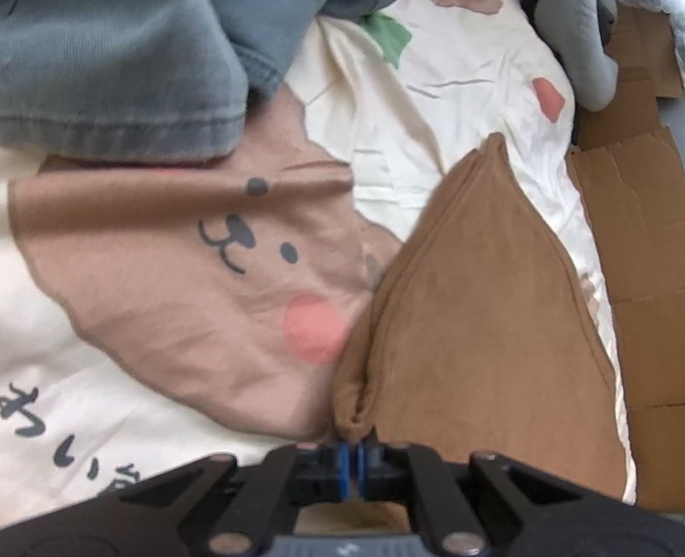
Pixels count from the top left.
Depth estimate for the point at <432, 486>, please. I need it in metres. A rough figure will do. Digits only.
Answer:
0.07
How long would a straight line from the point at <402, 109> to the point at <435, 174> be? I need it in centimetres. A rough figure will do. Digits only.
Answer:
5
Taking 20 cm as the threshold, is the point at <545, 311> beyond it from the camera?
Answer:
Yes
